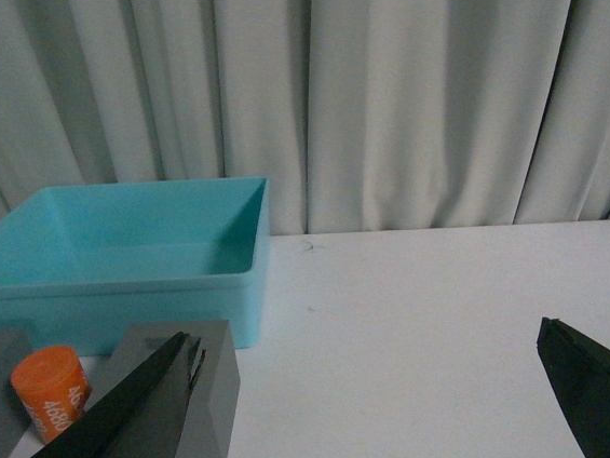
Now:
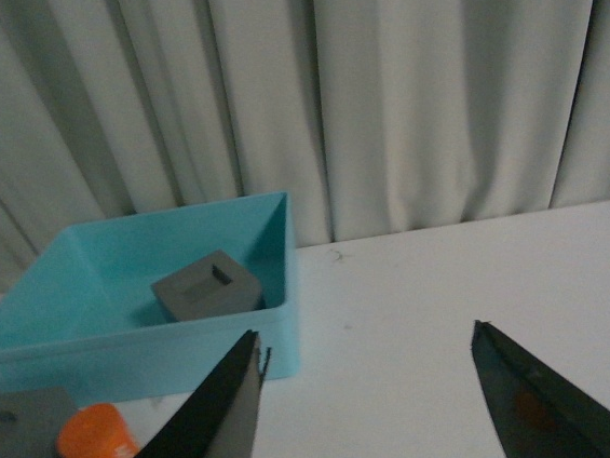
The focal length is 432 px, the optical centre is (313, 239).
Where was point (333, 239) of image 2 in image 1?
[306, 230]
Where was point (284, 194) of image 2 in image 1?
[263, 180]
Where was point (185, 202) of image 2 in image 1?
[166, 179]
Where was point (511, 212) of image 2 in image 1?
[477, 223]
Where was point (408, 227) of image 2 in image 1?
[380, 227]
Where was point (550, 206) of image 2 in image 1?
[514, 222]
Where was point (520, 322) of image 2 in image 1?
[474, 319]
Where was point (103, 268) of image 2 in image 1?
[75, 234]
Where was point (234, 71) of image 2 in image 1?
[229, 53]
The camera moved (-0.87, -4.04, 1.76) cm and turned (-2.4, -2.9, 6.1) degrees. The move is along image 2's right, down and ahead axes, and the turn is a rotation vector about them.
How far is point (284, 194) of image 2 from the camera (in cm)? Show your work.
Same point in image 1: (263, 180)
Lens distortion: small
With the camera's turn undone = (263, 180) rotated by (2.4, 2.9, -6.1) degrees = (278, 166)
Shift in y = 166 - 194 = -28 px
Pixels from centre = 166 - 239 = -73 px
Depth = (focal length * move down - pixels from centre * move ahead) / shift = (432 * (-4.04) - (-73) * 1.76) / (-28) = (-1745.28 - (-128.48)) / (-28) = -1616.8 / (-28) = 57.7 cm
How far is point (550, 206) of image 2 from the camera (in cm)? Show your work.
Same point in image 1: (514, 222)
Lens distortion: small
With the camera's turn undone = (514, 222) rotated by (2.4, 2.9, -6.1) degrees = (538, 180)
Shift in y = 180 - 206 = -26 px
Pixels from centre = 180 - 239 = -59 px
Depth = (focal length * move down - pixels from centre * move ahead) / shift = (432 * (-4.04) - (-59) * 1.76) / (-26) = (-1745.28 - (-103.84)) / (-26) = -1641.44 / (-26) = 63.1 cm
